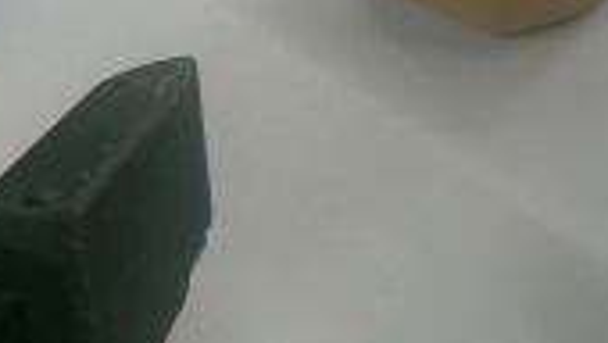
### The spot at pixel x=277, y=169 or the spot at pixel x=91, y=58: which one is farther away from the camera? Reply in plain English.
The spot at pixel x=91, y=58 is the farther one.

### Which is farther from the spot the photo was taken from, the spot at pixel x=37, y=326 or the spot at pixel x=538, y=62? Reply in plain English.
My answer is the spot at pixel x=538, y=62.

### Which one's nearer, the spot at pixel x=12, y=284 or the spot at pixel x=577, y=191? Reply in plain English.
Should be the spot at pixel x=12, y=284.

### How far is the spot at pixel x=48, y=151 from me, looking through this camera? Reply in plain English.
Around 8.1 centimetres.

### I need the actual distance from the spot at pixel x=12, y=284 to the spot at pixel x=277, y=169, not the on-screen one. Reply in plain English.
Close to 10.1 centimetres.

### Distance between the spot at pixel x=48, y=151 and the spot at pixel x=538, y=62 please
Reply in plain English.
I'd say 11.4 centimetres.

